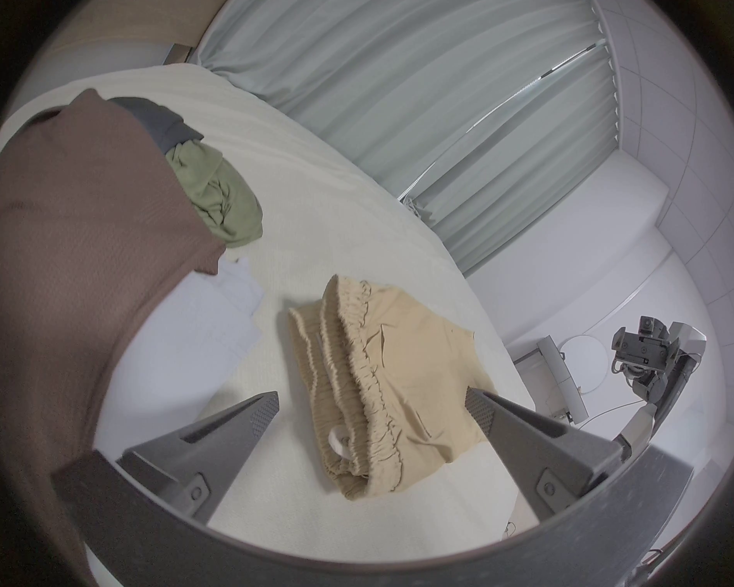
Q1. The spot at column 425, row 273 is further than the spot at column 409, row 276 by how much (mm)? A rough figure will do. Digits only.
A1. 116

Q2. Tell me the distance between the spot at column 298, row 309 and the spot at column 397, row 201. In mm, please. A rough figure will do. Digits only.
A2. 1234

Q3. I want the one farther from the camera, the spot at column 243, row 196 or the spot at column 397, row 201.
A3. spot at column 397, row 201

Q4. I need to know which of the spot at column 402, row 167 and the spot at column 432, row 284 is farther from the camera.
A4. spot at column 402, row 167

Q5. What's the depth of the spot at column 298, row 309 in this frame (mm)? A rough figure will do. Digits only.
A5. 159

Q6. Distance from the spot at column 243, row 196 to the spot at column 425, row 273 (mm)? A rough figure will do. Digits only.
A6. 495

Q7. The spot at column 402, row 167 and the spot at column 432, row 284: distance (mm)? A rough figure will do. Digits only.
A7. 959

